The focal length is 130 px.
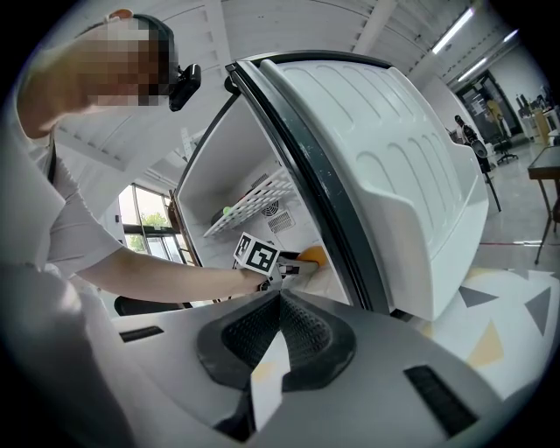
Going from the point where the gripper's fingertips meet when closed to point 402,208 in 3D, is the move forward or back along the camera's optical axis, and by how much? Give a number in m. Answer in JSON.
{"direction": "back", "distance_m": 0.027}

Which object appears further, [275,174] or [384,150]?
[275,174]

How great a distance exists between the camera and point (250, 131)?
0.265m

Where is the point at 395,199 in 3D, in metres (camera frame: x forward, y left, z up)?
(0.081, -0.087, 0.019)

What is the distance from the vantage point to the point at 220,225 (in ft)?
1.178

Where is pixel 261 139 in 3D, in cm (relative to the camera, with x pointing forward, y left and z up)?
(30.6, 5.0, 22.0)

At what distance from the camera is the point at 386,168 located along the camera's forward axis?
4.78 inches

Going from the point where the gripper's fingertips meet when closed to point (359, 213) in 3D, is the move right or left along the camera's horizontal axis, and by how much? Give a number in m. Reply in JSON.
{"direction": "right", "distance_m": 0.079}

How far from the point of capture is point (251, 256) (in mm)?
253

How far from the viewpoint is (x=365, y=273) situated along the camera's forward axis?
4.23 inches

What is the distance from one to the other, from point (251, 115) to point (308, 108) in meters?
0.174

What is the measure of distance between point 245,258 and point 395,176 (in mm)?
270

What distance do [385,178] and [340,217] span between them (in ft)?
0.268

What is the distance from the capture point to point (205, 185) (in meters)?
0.389

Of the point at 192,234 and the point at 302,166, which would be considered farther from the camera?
the point at 192,234

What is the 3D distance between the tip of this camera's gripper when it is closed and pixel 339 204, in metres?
0.091

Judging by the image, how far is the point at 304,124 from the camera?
110mm

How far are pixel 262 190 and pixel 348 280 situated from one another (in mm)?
214

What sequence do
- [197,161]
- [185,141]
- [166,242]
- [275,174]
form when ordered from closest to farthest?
[275,174] → [197,161] → [185,141] → [166,242]

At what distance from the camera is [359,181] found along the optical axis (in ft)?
0.344

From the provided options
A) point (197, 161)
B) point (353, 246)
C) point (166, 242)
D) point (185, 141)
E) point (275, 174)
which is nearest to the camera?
point (353, 246)

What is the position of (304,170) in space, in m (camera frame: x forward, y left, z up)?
(0.116, -0.023, 0.051)

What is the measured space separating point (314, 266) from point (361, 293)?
0.214 meters

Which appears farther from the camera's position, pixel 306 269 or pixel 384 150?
pixel 306 269

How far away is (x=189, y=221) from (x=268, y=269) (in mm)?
305

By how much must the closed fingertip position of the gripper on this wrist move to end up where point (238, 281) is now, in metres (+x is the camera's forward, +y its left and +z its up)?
(0.154, 0.082, -0.067)

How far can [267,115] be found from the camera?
0.118 meters
